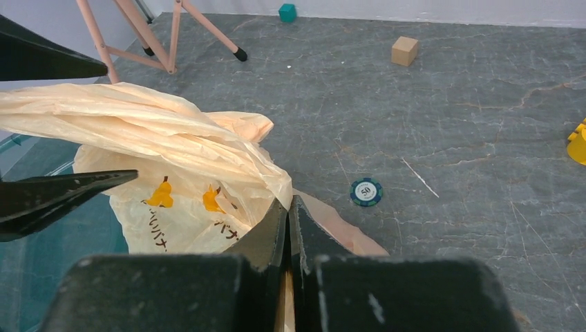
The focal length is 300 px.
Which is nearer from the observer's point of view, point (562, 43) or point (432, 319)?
point (432, 319)

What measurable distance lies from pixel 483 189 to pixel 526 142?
0.089 m

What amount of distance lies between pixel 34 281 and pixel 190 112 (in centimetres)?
47.7

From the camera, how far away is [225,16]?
0.700m

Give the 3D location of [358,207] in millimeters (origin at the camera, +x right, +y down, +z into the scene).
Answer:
(84, 50, 371)

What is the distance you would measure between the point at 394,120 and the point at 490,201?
16.0cm

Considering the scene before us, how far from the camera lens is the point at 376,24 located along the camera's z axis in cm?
55.1

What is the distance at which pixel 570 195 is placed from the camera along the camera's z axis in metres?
0.321

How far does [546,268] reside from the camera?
0.291 meters

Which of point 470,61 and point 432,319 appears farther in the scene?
point 470,61

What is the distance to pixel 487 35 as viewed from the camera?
47.1 cm

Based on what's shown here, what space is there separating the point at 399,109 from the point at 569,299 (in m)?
0.280

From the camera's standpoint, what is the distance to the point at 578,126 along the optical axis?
33.1cm

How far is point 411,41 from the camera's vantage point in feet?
1.514

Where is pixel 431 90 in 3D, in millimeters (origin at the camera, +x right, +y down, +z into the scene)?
(208, -113, 440)

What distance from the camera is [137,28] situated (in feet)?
1.686

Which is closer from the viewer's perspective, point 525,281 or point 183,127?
point 183,127

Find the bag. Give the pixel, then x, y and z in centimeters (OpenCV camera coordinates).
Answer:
(173, 145), at (-5.4, -1.0, 13.6)
